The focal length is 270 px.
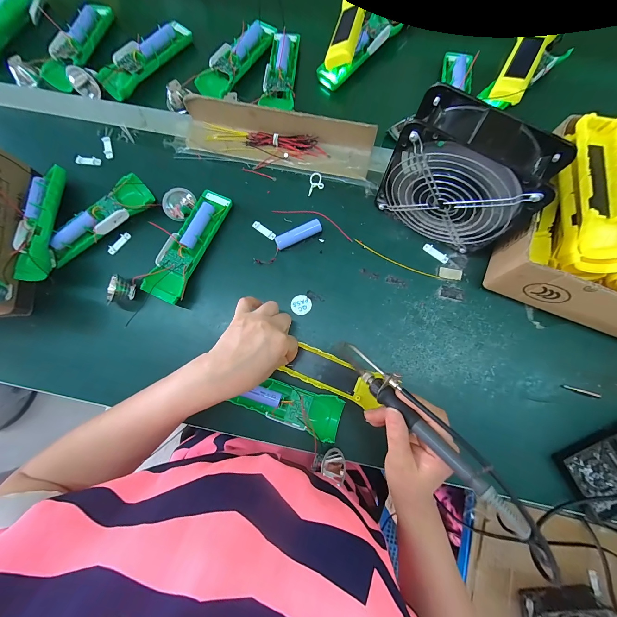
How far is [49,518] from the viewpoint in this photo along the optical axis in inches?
7.24

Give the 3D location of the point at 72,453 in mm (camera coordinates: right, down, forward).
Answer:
(-225, 139, 262)

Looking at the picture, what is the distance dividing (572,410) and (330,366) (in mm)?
307

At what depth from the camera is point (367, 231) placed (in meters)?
0.390

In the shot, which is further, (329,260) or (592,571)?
(592,571)

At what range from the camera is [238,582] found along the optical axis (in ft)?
0.545

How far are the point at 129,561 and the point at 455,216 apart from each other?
408 mm

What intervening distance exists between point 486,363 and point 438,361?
6.0 cm

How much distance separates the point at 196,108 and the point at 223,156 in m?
0.076

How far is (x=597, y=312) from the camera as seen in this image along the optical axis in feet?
1.034

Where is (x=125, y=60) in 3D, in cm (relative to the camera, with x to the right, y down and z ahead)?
(-29.1, -39.3, 43.5)

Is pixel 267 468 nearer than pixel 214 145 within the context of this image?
Yes

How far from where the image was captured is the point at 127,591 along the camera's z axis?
0.152 m

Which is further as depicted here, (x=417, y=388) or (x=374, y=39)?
(x=374, y=39)

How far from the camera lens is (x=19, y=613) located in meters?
0.139

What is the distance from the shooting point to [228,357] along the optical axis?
26.3cm

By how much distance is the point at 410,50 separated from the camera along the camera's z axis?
0.498 m

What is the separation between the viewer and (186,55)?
502 mm

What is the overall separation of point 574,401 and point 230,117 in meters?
0.602

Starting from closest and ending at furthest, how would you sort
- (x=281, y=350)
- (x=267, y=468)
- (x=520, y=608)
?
(x=267, y=468), (x=281, y=350), (x=520, y=608)

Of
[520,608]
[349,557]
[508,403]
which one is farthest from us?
[520,608]

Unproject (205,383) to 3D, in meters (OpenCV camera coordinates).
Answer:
(-0.095, 0.069, 0.252)

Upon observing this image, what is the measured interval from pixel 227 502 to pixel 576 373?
17.07 inches
